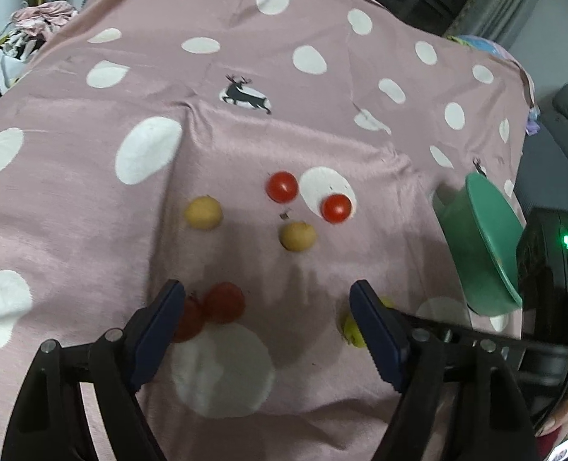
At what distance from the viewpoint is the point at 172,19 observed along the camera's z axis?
1.050 ft

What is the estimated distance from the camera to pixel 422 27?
95.2 centimetres

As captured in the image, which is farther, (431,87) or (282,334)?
(431,87)

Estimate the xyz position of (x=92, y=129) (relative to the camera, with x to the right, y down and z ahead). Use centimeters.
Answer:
(-18.8, -9.8, 18.3)

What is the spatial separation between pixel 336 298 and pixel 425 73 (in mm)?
587

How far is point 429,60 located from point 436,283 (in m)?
0.56

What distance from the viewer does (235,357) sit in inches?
5.87

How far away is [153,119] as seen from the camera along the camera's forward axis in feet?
0.63

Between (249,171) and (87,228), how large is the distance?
0.15 m

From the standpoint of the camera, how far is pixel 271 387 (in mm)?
145

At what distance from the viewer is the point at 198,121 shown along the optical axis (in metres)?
0.21

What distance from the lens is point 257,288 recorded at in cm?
18.1

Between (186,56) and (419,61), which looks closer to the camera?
(186,56)

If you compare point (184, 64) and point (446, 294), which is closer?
point (446, 294)

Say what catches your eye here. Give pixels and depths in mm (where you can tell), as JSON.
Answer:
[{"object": "yellow-brown fruit", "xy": [298, 236], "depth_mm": 194}, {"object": "green bowl", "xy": [487, 236], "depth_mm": 196}, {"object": "bench", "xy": [63, 210], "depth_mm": 145}, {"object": "green fruit", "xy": [351, 329]}]

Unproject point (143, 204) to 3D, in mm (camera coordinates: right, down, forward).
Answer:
(-94, -17, 153)

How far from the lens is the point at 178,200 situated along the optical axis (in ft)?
0.60

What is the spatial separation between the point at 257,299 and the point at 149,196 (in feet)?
0.34
